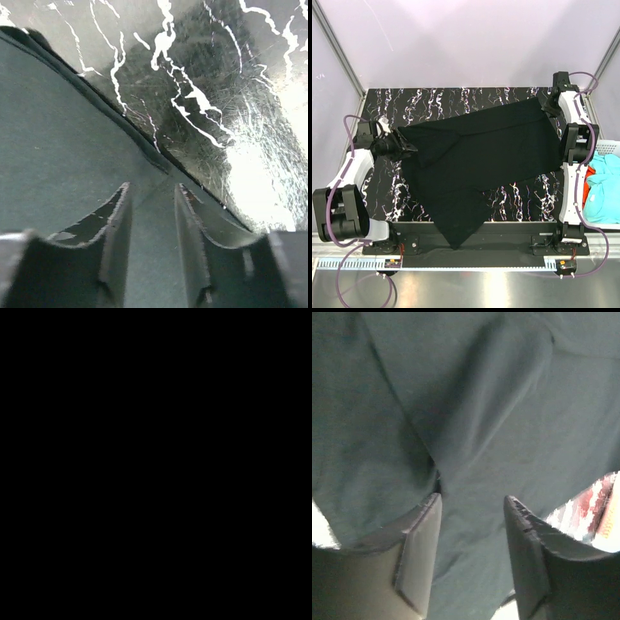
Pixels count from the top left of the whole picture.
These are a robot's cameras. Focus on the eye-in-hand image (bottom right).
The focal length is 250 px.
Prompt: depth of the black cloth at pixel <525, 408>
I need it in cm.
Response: I'd say 32.4cm.

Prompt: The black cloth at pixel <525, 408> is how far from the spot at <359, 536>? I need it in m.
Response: approx 0.243m

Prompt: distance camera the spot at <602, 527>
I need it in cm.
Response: Approximately 67.3cm.

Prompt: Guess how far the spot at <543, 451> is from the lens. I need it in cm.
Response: It's 38.2cm away.

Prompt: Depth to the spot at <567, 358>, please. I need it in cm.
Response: 35.2cm.

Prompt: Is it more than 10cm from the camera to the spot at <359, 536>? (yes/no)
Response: yes

